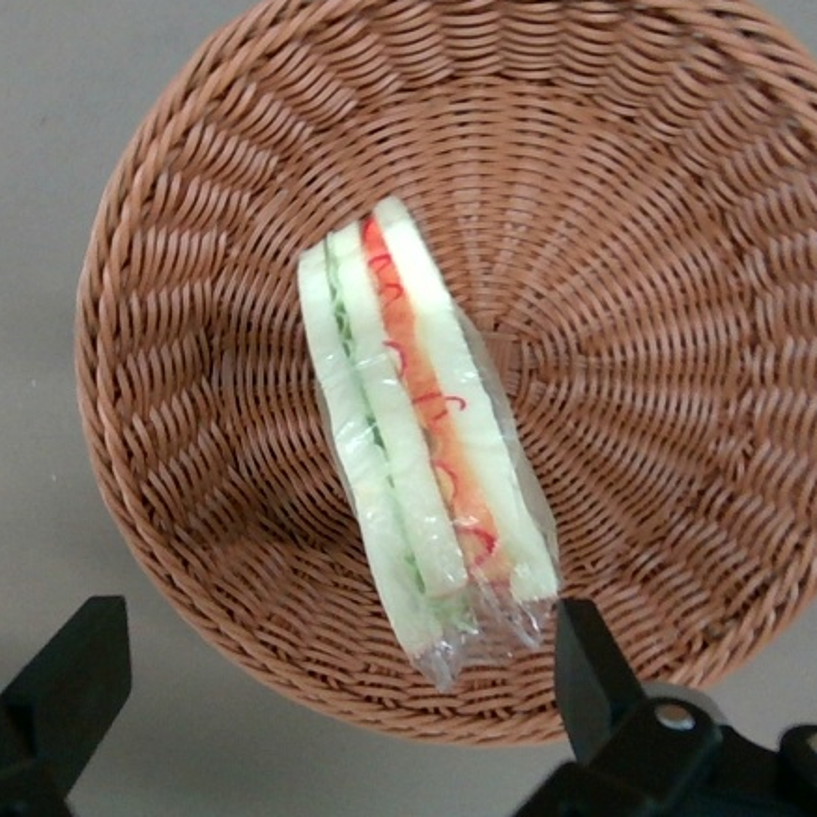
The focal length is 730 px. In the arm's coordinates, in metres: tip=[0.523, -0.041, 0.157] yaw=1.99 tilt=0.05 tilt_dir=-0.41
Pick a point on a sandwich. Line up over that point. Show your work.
Sandwich: pixel (425, 445)
Where the gripper would land: (362, 535)
Offset right in the picture ≈ 0.018 m
Offset up in the picture ≈ 0.021 m
Picture right, in the arm's axes = (cos(yaw), sin(yaw)) = (cos(1.99), sin(1.99)) = (-0.407, 0.913)
Picture up, in the arm's axes = (-sin(yaw), cos(yaw)) = (-0.913, -0.407)
Move = offset right · picture right + offset up · picture up = 0.018 · (-0.407, 0.913) + 0.021 · (-0.913, -0.407) = (-0.026, 0.008) m
Goal = tip + move = (0.523, -0.041) + (-0.026, 0.008) = (0.497, -0.033) m
Length of the move = √((-0.026)² + 0.008²) = 0.027 m
Already lined up (within 0.02 m)? 0.027 ≥ 0.02, so no
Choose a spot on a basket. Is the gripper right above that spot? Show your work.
Basket: pixel (696, 200)
Where the gripper would land: (362, 535)
Offset right in the picture ≈ 0.123 m
Offset up in the picture ≈ 0.094 m
Picture right, in the arm's axes = (cos(yaw), sin(yaw)) = (cos(1.99), sin(1.99)) = (-0.407, 0.913)
Picture up, in the arm's axes = (-sin(yaw), cos(yaw)) = (-0.913, -0.407)
Move = offset right · picture right + offset up · picture up = 0.123 · (-0.407, 0.913) + 0.094 · (-0.913, -0.407) = (-0.136, 0.074) m
Goal = tip + move = (0.523, -0.041) + (-0.136, 0.074) = (0.387, 0.033) m
Length of the move = √((-0.136)² + 0.074²) = 0.155 m
Lined up (within 0.02 m)? 0.155 ≥ 0.02, so no
